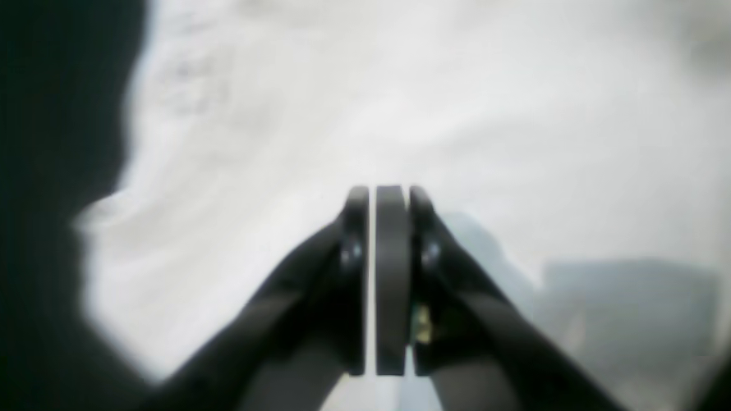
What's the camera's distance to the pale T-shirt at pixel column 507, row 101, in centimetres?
around 14.3 centimetres

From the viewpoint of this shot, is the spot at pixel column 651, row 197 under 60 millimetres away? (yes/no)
no

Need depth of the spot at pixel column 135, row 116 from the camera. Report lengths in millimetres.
around 196 millimetres

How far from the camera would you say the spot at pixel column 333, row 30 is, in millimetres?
around 163 millimetres

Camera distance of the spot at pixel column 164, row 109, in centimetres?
around 19.1 centimetres

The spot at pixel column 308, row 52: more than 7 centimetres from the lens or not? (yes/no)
yes

